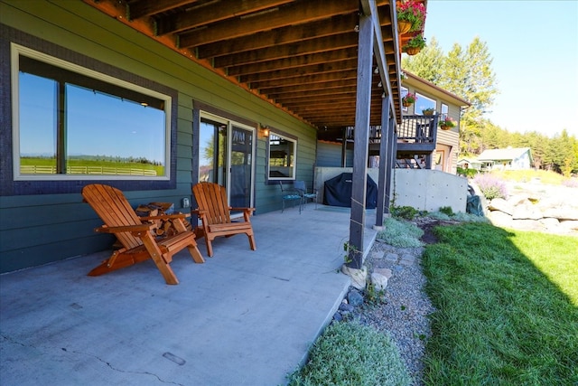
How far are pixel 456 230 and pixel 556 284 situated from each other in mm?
2455

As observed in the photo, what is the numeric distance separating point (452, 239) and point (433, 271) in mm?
1911

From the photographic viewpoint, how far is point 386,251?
3898 mm

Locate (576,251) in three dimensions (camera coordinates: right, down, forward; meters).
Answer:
(4.55, 0.93, 4.33)

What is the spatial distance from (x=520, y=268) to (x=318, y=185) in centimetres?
577

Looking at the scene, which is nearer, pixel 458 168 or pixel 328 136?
pixel 328 136

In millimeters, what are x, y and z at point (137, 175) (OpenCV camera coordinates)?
(-1880, -213, 3402)

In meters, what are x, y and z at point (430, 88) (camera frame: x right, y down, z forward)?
(6.33, -4.69, 12.27)

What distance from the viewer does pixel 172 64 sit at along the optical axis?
3676mm

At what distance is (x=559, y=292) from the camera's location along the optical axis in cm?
272

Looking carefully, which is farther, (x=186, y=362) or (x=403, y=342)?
(x=403, y=342)

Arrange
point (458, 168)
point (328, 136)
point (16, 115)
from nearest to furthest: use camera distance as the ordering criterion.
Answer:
point (16, 115) < point (328, 136) < point (458, 168)

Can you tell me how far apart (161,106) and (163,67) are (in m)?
0.49

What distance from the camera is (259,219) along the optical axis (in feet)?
17.7

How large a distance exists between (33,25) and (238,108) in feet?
9.94

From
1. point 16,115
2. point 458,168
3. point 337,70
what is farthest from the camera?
point 458,168

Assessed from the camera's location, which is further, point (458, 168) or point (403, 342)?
point (458, 168)

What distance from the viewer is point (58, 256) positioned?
105 inches

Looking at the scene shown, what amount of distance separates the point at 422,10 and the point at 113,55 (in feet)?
12.3

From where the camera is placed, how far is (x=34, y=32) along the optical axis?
2.35m

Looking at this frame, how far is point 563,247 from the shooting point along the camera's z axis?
4.57 metres

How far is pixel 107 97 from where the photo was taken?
3.07 m

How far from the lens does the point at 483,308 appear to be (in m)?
2.32
